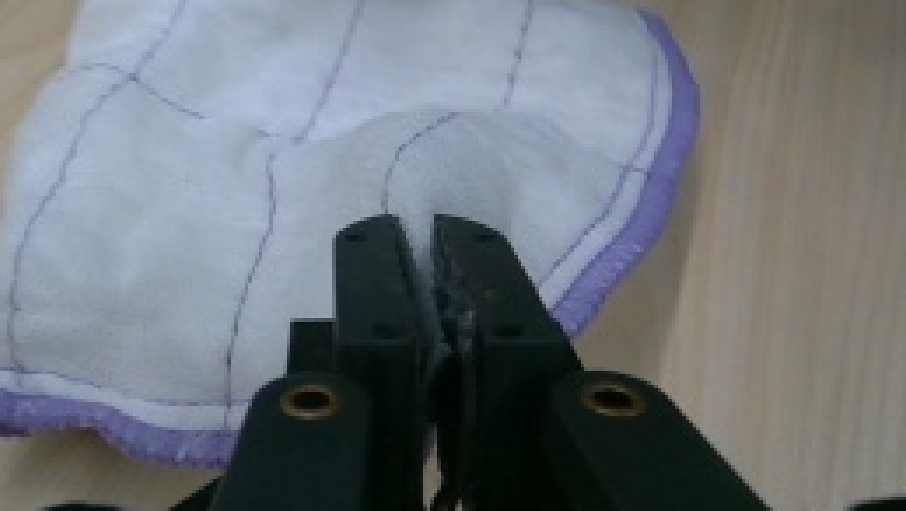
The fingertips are 5.6 cm off the table.
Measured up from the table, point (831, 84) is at 0.0 cm.
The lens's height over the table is 15.0 cm.
